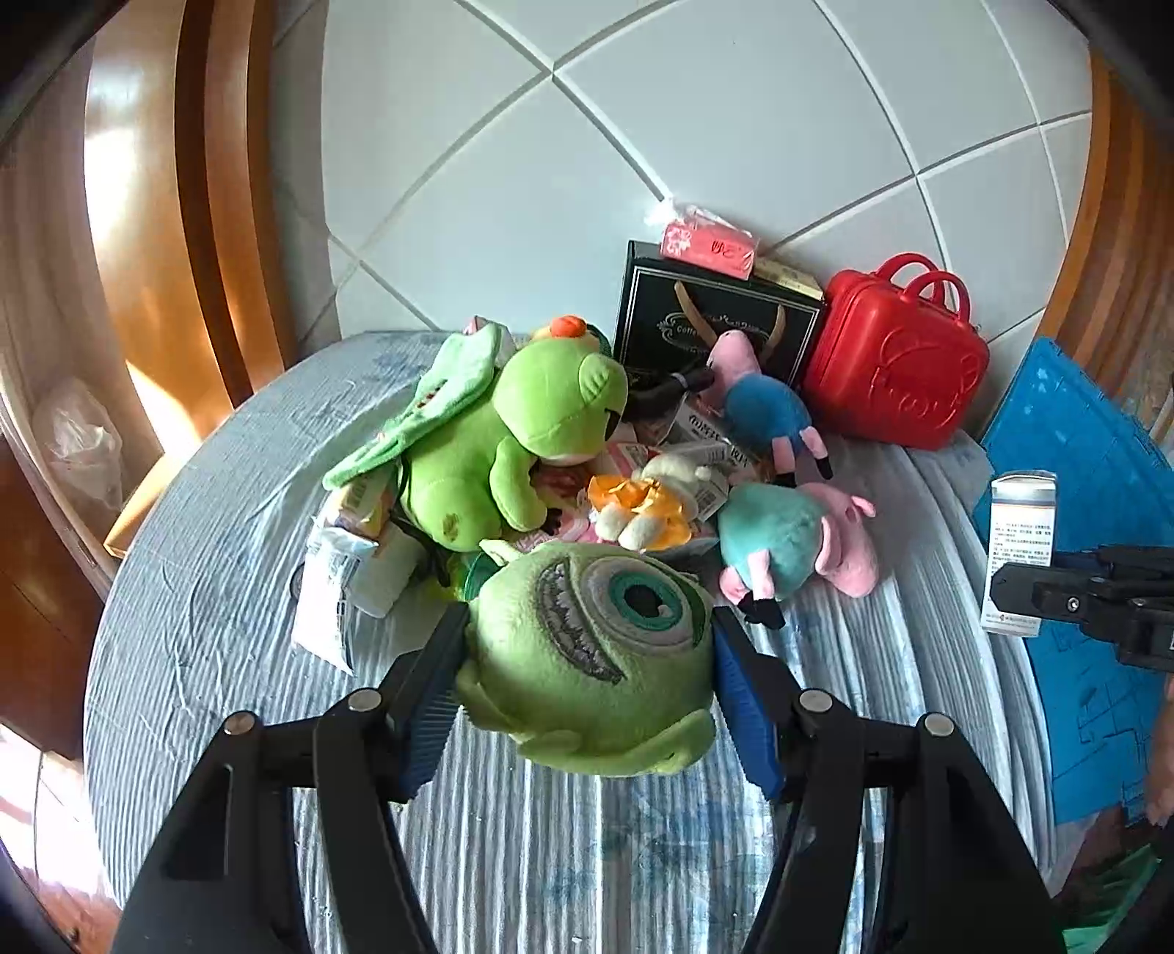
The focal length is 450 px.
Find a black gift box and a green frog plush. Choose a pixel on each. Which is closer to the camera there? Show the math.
Black gift box: pixel (658, 343), depth ≈ 59.0 cm
Green frog plush: pixel (478, 422), depth ≈ 32.9 cm
Depths: 32.9 < 59.0
Closer to the camera: green frog plush
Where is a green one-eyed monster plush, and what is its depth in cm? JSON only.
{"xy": [588, 660], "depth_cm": 9.2}
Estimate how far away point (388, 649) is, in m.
0.322
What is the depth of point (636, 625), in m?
0.100
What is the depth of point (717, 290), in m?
0.520
